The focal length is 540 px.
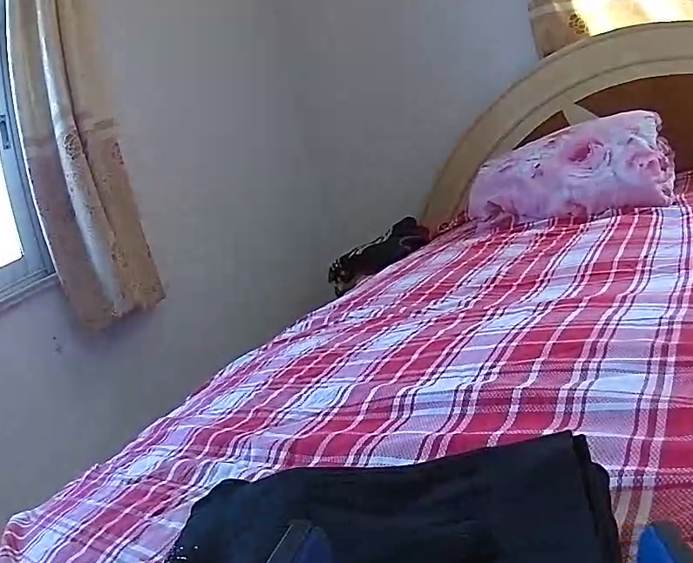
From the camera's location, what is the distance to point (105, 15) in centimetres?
163.9

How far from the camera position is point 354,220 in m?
2.270

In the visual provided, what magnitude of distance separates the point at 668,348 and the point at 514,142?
1.491 m

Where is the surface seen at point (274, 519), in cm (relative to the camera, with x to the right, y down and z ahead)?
(-5.2, 14.8, 31.9)

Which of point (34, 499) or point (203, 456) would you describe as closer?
point (203, 456)

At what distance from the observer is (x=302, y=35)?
2218 millimetres

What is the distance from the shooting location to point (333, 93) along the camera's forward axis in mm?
2190

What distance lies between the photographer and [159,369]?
1616 mm

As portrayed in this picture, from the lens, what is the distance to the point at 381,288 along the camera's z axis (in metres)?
1.086

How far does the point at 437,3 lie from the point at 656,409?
1920 mm

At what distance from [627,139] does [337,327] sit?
2.900 feet

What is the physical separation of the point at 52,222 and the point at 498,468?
4.769 ft

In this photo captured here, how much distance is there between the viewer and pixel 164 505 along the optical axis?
1.537 ft

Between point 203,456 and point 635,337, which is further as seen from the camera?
point 203,456

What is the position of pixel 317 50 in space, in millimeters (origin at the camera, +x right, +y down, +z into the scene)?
(-172, -1006, 2190)

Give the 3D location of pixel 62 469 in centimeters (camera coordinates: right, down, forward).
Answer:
(-84.0, 46.8, 131.1)

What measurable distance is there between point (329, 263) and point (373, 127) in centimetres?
59.5

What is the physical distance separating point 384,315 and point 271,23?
192.2 centimetres

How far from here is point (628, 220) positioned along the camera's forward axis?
1.056m

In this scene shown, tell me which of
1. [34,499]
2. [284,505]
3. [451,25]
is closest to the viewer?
[284,505]

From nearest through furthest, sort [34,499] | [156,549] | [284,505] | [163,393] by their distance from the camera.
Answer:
[284,505]
[156,549]
[34,499]
[163,393]

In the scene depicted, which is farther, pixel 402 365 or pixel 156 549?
pixel 402 365

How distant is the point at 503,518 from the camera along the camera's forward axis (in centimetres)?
24.9
